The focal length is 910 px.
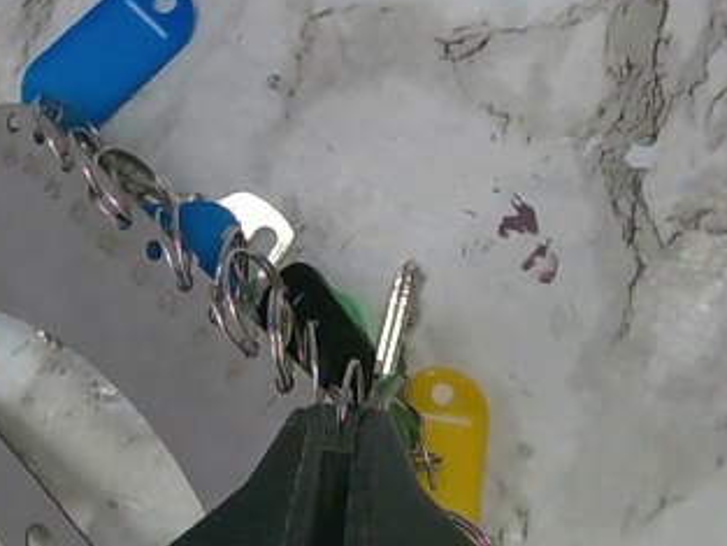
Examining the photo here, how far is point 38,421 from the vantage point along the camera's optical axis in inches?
8.49

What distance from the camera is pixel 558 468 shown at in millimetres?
209

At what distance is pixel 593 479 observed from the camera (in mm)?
209

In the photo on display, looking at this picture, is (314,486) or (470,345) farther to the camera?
(470,345)

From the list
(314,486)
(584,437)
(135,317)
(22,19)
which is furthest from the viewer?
(22,19)

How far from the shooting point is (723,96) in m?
0.220

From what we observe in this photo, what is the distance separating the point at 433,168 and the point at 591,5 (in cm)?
5.6

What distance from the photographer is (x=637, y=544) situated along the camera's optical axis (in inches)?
8.11

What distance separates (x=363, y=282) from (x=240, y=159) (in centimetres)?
4.2

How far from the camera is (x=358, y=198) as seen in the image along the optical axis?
220 mm

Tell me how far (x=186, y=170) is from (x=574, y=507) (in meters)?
0.122

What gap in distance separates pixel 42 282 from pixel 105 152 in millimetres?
31

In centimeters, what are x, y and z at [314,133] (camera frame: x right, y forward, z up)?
(-1.2, 22.3, 3.4)

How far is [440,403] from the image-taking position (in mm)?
206

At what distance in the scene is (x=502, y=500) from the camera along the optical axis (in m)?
0.209

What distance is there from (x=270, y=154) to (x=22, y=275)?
2.51 inches

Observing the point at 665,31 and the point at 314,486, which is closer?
the point at 314,486

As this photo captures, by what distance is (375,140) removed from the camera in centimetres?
22.2

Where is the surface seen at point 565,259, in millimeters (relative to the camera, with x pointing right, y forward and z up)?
(48, 216, 3)

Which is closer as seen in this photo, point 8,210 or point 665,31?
point 8,210

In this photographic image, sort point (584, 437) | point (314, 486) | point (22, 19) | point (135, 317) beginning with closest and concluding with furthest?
point (314, 486)
point (135, 317)
point (584, 437)
point (22, 19)

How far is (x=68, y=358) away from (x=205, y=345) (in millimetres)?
57

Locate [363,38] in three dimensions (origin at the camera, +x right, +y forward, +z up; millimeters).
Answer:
(0, 226, 57)
